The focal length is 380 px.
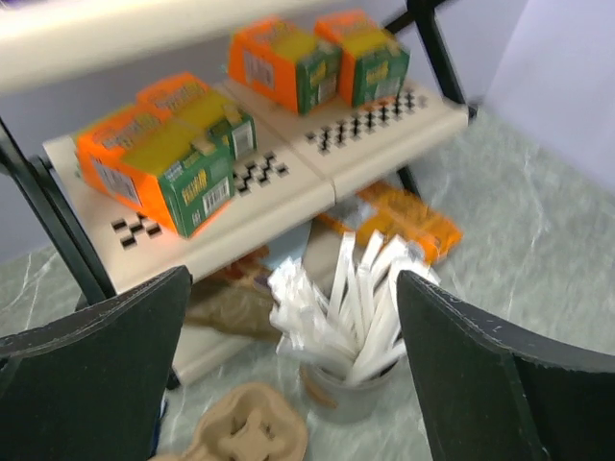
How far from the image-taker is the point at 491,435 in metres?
0.073

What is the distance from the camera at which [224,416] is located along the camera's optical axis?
16.09 inches

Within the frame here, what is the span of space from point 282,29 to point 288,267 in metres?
0.324

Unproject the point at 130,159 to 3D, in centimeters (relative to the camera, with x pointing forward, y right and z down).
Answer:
(31.7, -14.9, -6.2)

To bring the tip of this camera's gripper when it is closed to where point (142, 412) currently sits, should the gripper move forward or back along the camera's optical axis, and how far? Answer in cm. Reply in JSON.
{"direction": "back", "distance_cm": 4.1}

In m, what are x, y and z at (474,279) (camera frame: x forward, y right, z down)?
(0.600, 0.269, 0.074)

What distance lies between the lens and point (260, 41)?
18.00 inches

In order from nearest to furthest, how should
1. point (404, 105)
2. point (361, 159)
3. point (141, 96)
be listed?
point (141, 96), point (361, 159), point (404, 105)

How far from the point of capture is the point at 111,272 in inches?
12.81

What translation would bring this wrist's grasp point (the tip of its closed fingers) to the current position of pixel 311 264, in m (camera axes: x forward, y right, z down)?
(0.427, 0.014, 0.031)

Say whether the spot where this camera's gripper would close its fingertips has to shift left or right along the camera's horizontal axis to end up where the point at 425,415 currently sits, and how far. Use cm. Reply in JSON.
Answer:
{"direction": "right", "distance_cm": 4.2}

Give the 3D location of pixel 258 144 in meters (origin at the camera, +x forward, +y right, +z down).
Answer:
(0.438, -0.055, -0.103)

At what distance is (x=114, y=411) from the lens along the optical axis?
9.3cm

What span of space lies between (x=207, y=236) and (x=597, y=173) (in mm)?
836

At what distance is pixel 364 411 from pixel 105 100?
523mm

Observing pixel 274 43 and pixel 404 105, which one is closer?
pixel 274 43

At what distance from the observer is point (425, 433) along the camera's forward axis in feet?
1.503

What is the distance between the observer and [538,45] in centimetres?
78.7

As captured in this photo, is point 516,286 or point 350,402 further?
point 516,286

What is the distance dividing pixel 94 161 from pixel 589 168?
91.8cm

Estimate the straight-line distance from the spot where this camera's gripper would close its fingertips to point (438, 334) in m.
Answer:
0.065

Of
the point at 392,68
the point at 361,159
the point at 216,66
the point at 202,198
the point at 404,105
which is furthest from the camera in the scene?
the point at 216,66

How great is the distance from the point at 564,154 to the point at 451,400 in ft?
3.068

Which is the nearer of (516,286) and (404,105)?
(404,105)

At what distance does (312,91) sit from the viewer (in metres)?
0.461

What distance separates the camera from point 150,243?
13.62 inches

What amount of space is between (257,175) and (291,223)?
0.224 feet
